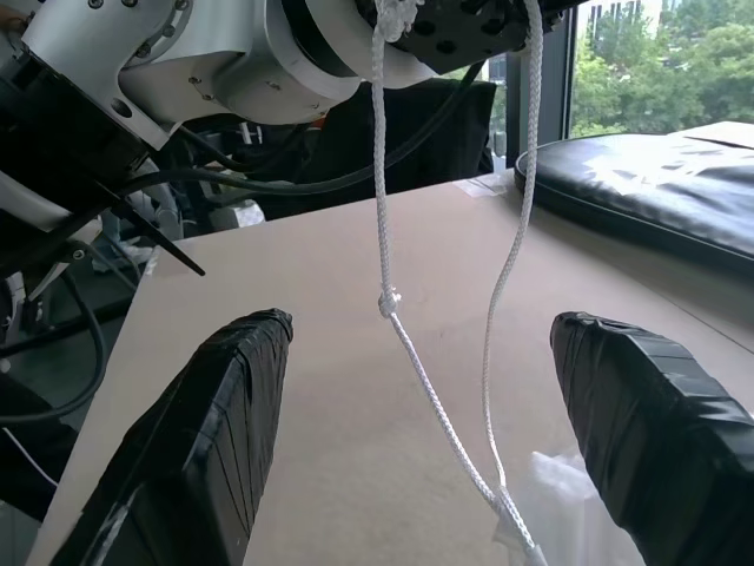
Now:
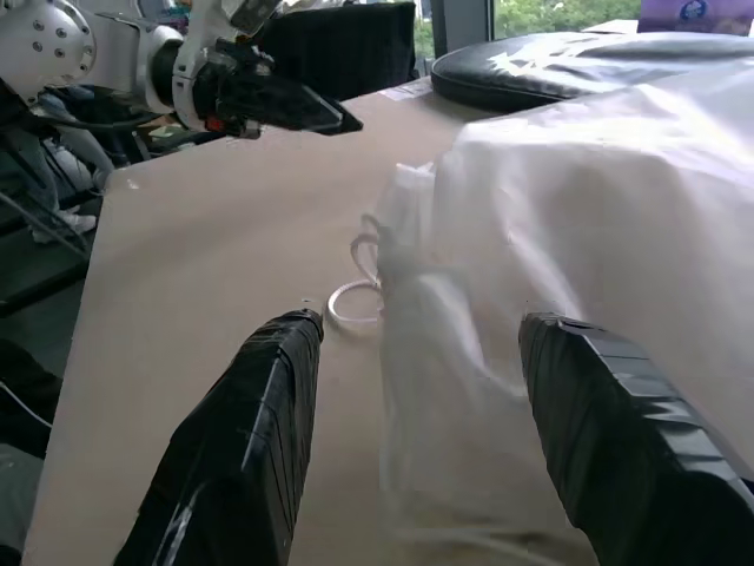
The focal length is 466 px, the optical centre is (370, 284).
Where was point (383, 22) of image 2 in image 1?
[460, 102]
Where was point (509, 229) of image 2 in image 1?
out of view
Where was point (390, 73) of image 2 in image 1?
[463, 154]
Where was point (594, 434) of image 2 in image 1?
on the gripper
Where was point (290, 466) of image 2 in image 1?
on the gripper
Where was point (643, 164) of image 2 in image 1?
out of view
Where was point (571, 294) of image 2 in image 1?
out of view
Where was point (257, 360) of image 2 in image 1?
on the gripper
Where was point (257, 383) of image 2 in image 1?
on the gripper
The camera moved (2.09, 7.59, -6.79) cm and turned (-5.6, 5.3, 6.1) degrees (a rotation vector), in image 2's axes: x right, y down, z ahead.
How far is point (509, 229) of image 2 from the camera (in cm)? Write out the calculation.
In image 1: out of view, so can't triangulate
Depth by eye ≈ 12.7 cm
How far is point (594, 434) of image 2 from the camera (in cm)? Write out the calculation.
In image 1: it moves with the camera, so can't triangulate
Depth by eye ≈ 6.6 cm
